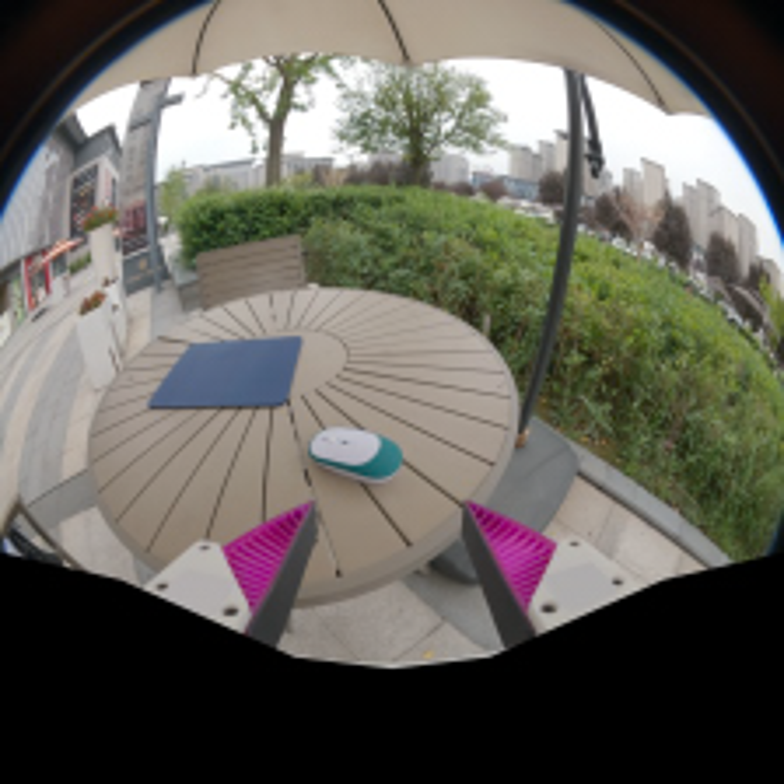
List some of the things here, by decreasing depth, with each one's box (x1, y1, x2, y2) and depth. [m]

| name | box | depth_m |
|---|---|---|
| green tree | [200, 175, 238, 192] | 3.567 |
| green tree | [161, 161, 189, 224] | 3.113 |
| brown wooden chair | [196, 234, 308, 308] | 1.160 |
| dark blue mouse pad | [147, 336, 301, 410] | 0.465 |
| white and teal mouse | [308, 427, 402, 483] | 0.310 |

